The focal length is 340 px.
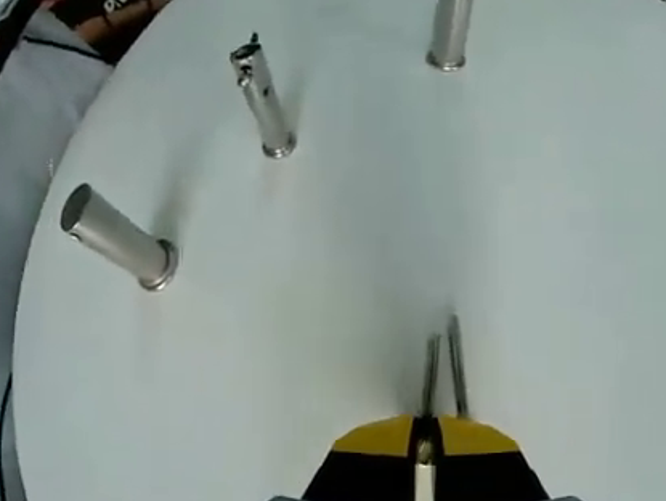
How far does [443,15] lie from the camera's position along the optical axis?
6.00 inches

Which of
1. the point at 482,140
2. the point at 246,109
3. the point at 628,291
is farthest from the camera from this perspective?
the point at 246,109

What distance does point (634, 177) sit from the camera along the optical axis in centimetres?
13.7

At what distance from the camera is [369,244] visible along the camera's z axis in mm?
146

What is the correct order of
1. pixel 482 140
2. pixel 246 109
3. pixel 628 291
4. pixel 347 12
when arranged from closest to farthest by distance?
1. pixel 628 291
2. pixel 482 140
3. pixel 246 109
4. pixel 347 12

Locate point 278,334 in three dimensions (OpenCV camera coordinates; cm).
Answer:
(-2.3, 3.4, 13.7)

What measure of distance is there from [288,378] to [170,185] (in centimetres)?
12.7

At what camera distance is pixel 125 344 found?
5.81 inches

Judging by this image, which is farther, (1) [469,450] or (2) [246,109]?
(2) [246,109]

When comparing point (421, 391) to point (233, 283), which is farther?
point (233, 283)

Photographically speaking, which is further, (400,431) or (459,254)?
(459,254)

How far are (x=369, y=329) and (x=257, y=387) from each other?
0.173ft

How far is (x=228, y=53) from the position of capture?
0.23m

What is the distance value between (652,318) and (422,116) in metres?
0.16

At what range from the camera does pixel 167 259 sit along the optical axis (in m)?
0.16

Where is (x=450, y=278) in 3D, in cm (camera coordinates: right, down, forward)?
(4.8, 1.2, 13.4)

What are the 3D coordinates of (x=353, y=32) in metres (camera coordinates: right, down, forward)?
(0.007, -0.159, 0.213)

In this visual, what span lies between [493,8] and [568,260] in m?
0.24

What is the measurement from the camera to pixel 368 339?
0.13 m

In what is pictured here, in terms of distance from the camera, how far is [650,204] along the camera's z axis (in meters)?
0.13

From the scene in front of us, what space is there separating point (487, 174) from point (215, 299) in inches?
5.53

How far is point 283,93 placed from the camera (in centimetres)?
19.4

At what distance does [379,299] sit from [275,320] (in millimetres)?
44
